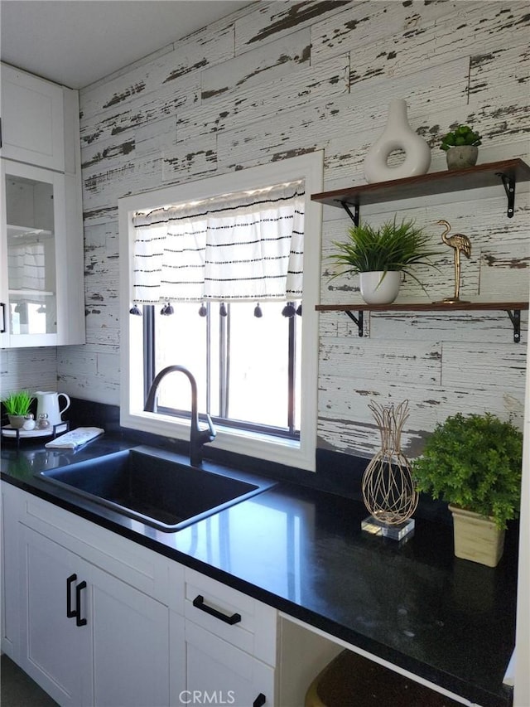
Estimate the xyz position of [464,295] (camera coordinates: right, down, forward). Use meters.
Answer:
(0.58, -0.17, 1.43)

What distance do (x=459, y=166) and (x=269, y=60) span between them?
0.94m

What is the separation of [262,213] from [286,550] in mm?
1237

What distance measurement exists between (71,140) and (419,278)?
1.99 meters

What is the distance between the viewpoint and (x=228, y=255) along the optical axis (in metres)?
2.03

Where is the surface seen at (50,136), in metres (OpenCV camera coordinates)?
(-1.07, -1.08, 2.46)

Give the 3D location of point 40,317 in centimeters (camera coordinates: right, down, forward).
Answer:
(-112, -18, 246)

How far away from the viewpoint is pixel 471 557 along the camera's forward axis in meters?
1.25

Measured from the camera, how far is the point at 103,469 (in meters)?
2.13

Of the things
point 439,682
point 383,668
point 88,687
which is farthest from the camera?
point 88,687

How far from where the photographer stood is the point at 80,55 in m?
2.22

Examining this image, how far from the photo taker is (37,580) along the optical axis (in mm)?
1871

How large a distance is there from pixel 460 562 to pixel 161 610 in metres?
0.82

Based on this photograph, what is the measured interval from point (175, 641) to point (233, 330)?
49.7 inches

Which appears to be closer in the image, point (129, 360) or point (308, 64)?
point (308, 64)

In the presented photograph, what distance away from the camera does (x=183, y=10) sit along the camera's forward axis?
6.20 ft

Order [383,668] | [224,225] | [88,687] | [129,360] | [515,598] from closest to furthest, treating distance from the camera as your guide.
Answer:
1. [515,598]
2. [383,668]
3. [88,687]
4. [224,225]
5. [129,360]

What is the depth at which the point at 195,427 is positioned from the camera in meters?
2.00

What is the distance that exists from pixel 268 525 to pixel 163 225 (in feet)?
4.73

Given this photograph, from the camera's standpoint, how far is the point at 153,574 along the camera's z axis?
139cm

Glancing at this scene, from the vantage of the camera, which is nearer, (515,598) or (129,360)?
(515,598)

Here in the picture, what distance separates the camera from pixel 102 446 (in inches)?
90.5

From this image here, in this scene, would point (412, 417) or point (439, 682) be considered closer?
point (439, 682)
